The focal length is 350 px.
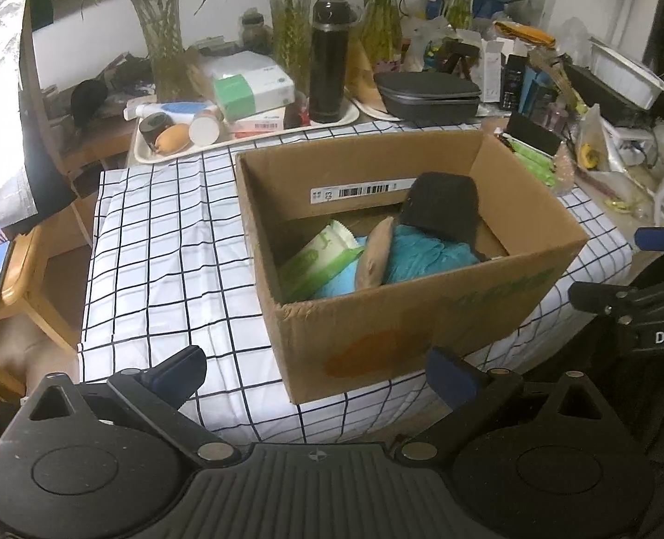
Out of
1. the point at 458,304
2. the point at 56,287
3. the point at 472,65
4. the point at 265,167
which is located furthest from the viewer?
the point at 56,287

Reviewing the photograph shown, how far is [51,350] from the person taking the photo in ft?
2.25

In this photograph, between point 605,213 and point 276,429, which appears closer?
point 276,429

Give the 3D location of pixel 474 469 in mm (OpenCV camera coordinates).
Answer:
(27, 37, 52)

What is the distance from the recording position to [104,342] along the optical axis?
325 millimetres

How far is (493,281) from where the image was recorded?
221 mm

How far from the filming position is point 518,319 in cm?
30.4

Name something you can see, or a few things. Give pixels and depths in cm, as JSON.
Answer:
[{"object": "checked cloth", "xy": [157, 239], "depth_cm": 42.4}]

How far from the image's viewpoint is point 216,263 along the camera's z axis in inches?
15.89

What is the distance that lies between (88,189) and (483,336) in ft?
3.52

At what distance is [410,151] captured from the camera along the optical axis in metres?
0.32

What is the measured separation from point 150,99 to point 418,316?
0.76 meters

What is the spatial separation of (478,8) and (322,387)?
1364mm

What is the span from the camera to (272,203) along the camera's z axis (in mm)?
316

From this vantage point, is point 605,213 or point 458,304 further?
point 605,213

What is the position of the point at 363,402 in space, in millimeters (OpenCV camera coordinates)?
(33, 136, 332)

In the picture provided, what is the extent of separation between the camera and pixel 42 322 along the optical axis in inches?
18.36

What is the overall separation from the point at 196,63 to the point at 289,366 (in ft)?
2.24
